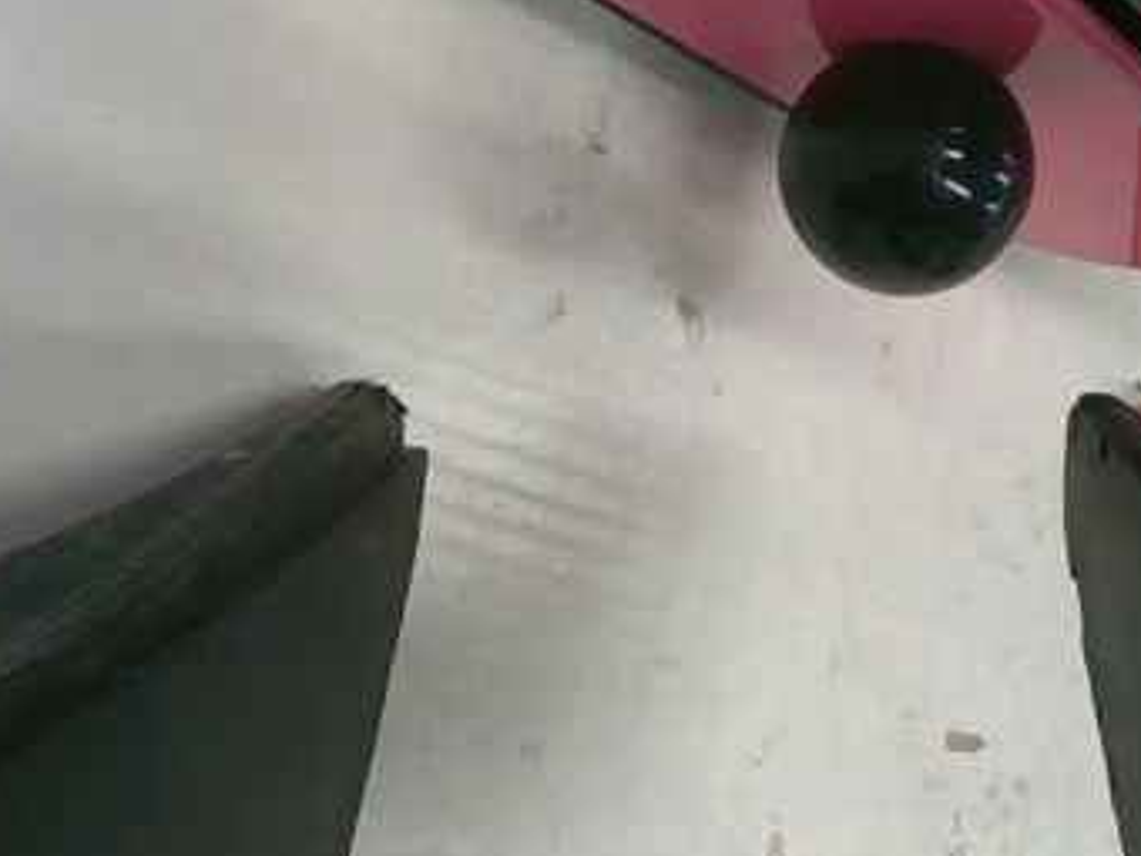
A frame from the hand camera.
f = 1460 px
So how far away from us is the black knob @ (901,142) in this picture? 16.5 cm.
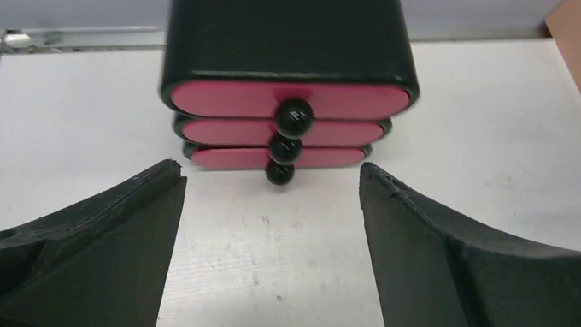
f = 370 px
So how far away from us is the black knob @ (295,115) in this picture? 26.7 cm.
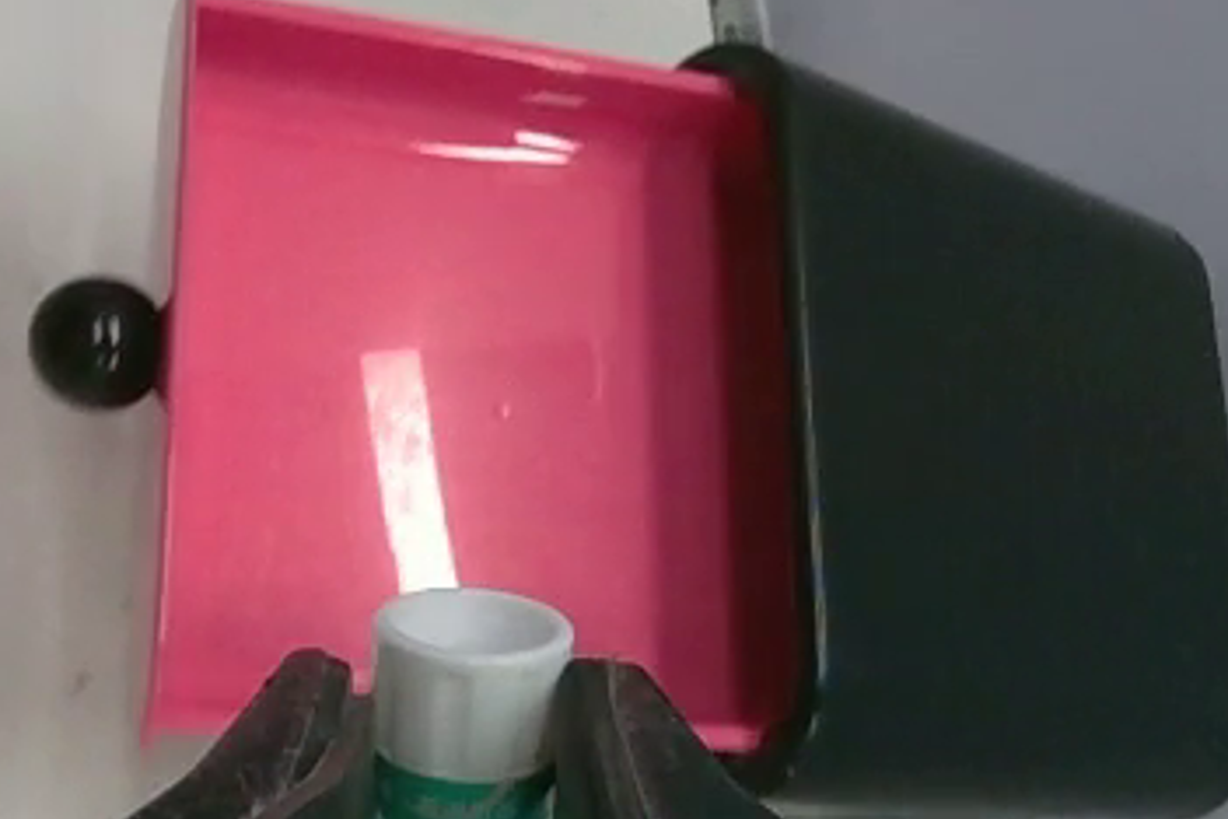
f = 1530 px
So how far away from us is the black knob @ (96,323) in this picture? 32.6 cm.
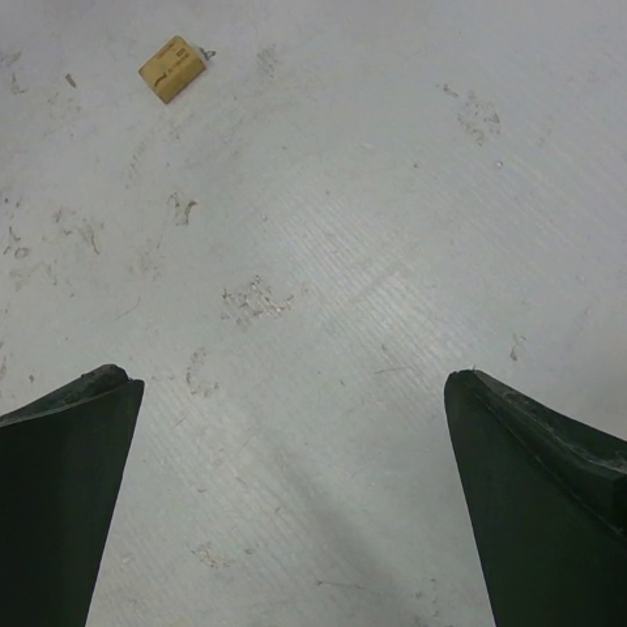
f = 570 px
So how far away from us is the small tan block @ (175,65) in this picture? 31.9 cm.
